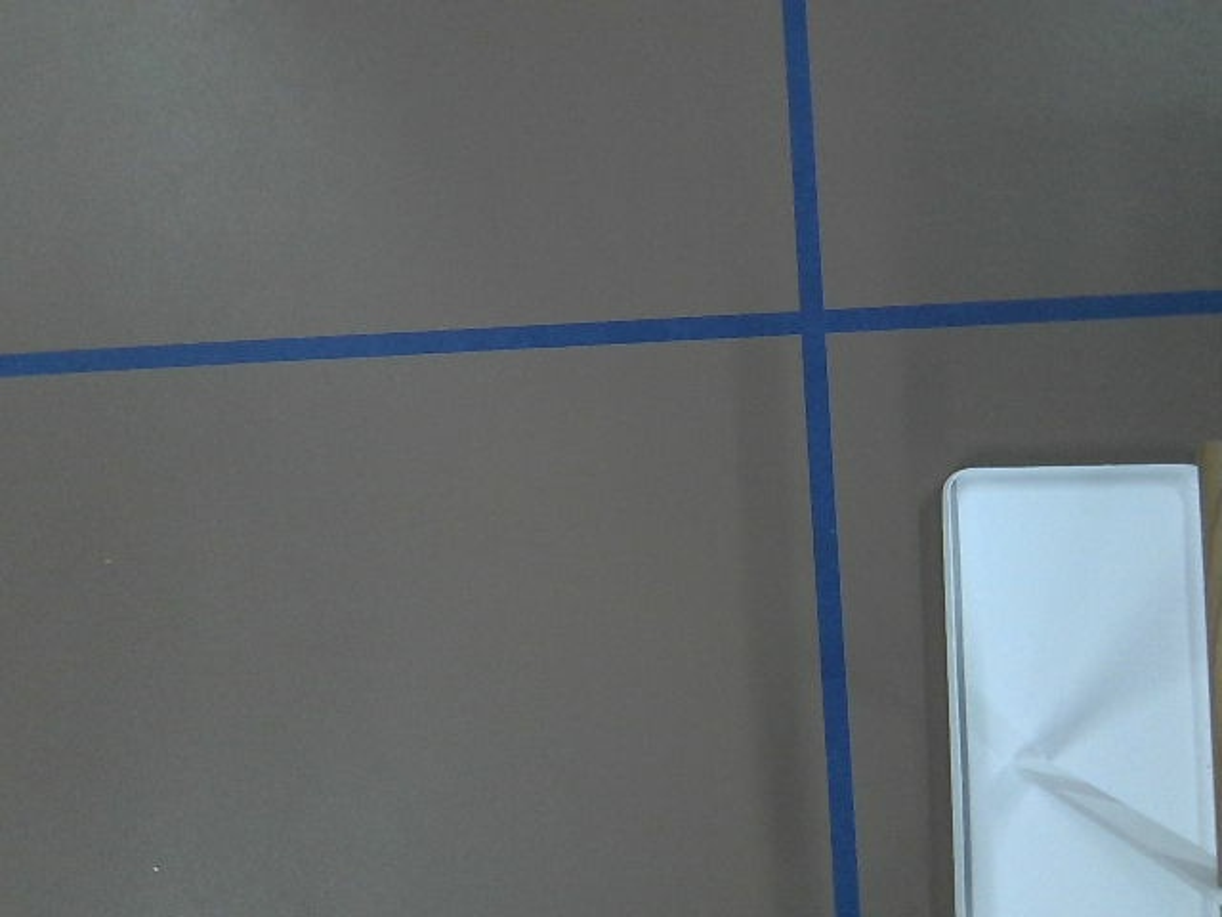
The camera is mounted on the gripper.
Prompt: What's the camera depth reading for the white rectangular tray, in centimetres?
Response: 35.9 centimetres

